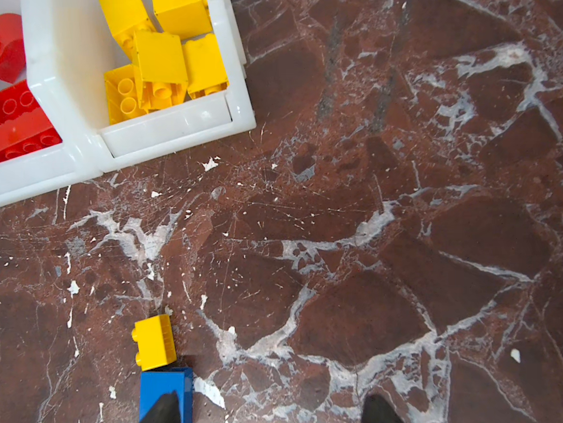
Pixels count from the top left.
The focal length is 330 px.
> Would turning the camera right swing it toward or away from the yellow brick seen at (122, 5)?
Away from
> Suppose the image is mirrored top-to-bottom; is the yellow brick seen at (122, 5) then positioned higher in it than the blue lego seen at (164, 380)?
No
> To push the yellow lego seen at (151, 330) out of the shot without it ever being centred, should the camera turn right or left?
Right
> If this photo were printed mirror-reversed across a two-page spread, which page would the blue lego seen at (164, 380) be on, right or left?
Right
